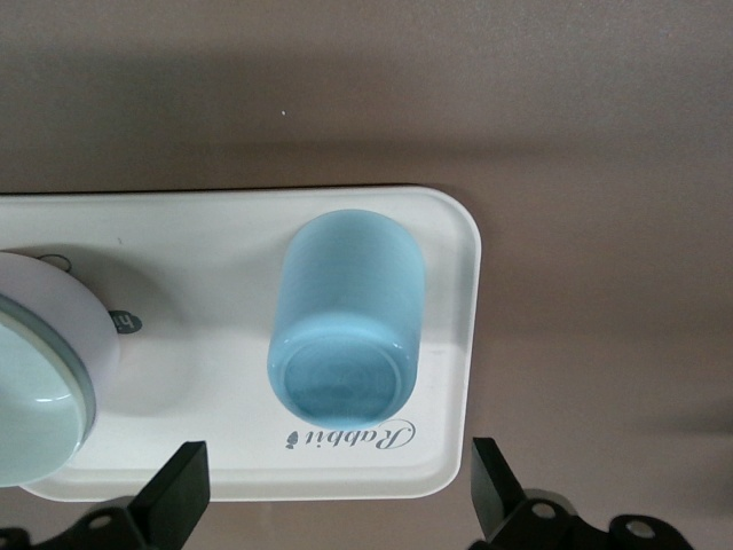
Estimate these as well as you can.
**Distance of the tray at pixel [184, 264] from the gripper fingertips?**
13.4 centimeters

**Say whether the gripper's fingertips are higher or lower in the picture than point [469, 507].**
higher

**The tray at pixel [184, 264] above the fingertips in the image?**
yes

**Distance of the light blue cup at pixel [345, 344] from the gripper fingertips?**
4.0 centimeters

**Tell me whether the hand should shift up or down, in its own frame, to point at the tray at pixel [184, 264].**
up

